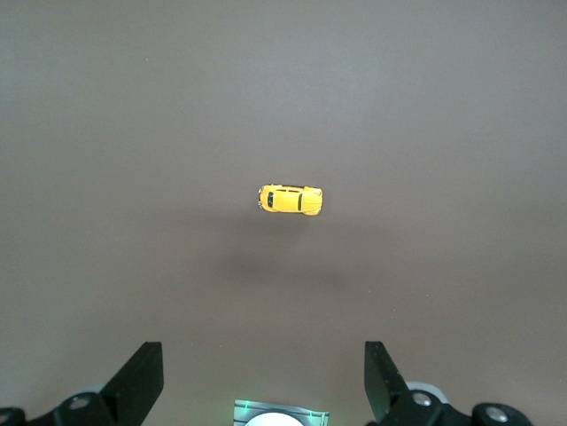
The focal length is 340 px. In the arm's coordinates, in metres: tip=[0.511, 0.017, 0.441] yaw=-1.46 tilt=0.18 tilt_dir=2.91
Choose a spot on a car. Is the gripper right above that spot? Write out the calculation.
Car: at (291, 200)
Going straight down, the gripper lands at: (295, 188)
Gap right in the picture ≈ -0.007 m
Gap up in the picture ≈ -0.016 m
Picture right, in the arm's axes = (cos(yaw), sin(yaw)) = (cos(-1.46), sin(-1.46)) = (0.111, -0.994)
Picture up, in the arm's axes = (-sin(yaw), cos(yaw)) = (0.994, 0.111)
Move = gap right × picture right + gap up × picture up = -0.007 × (0.111, -0.994) + (-0.016) × (0.994, 0.111) = (-0.017, 0.005) m
Target = tip + move = (0.511, 0.017) + (-0.017, 0.005) = (0.494, 0.022) m
Distance to move = √((-0.017)² + 0.005²) = 0.018 m
Lined up (within 0.02 m)? 0.018 < 0.02, so yes
